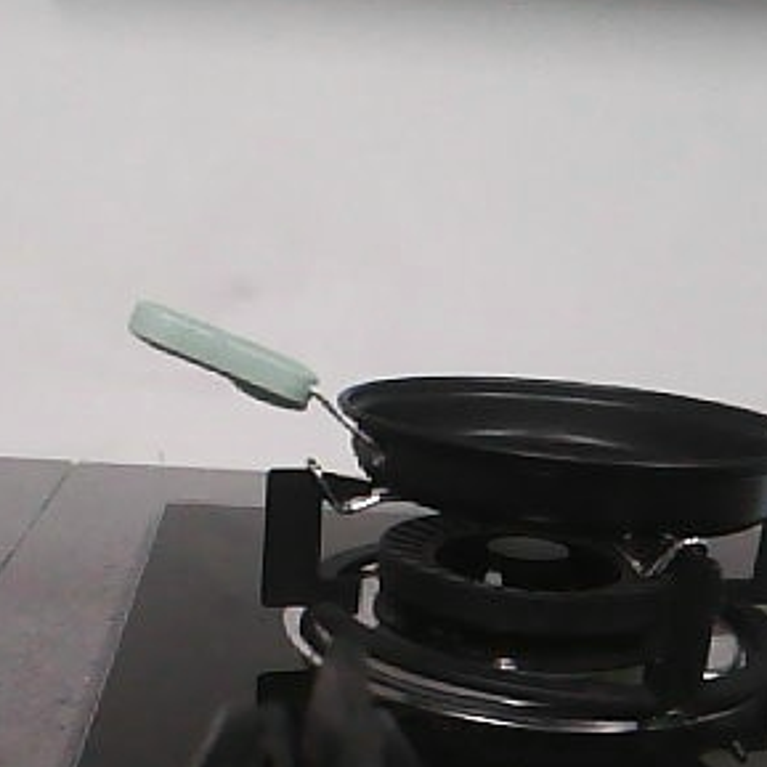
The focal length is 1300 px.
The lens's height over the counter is 6.9in.
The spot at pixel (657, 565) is 2.1in above the counter.
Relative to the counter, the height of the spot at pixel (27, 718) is 0.0in.
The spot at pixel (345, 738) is 5.0in above the counter.
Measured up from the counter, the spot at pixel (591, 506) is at 2.9in.
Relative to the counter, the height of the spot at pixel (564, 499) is 2.9in.
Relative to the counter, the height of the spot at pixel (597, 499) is 3.0in.
